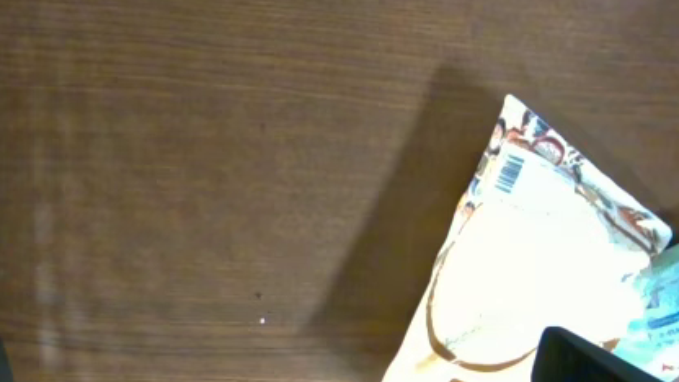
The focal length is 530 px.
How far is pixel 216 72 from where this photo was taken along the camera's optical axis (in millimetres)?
322

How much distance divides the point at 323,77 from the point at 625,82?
205 mm

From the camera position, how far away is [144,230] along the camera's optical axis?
1.044 ft

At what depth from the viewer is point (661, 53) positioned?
380 millimetres

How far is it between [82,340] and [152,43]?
18.9 centimetres

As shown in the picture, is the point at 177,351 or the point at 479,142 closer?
the point at 177,351

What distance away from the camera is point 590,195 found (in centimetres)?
34.3

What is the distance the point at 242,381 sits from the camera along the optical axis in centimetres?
33.5

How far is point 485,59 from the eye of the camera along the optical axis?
1.169 feet

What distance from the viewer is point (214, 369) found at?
33.2 cm

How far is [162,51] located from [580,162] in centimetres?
27.0

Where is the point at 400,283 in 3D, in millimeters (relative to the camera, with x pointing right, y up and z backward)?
(38, -59, -353)

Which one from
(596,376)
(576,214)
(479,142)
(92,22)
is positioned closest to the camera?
(596,376)

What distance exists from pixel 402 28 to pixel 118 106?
0.612 ft

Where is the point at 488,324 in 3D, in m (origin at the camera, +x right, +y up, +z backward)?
(0.089, -0.080, -0.335)

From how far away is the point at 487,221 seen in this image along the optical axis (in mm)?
335

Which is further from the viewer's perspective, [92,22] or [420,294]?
[420,294]

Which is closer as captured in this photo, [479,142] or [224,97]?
[224,97]

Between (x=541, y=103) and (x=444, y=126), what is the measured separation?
68mm

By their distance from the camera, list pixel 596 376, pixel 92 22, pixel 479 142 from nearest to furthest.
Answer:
pixel 596 376 < pixel 92 22 < pixel 479 142

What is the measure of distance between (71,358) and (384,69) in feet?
0.879

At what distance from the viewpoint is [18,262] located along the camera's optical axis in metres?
0.304

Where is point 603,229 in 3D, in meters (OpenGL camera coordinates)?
(0.154, -0.022, -0.333)
